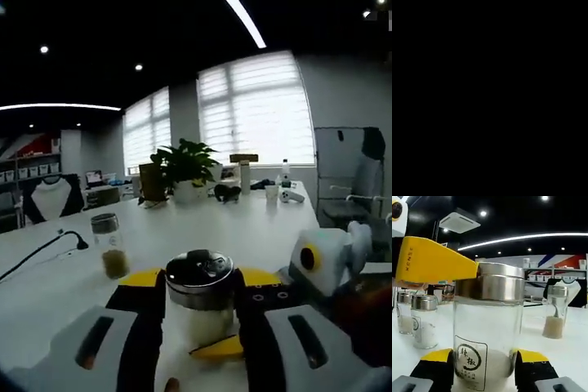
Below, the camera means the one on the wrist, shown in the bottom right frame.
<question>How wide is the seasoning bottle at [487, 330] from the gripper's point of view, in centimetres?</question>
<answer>5.2cm.</answer>
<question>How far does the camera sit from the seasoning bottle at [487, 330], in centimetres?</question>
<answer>8.0cm.</answer>
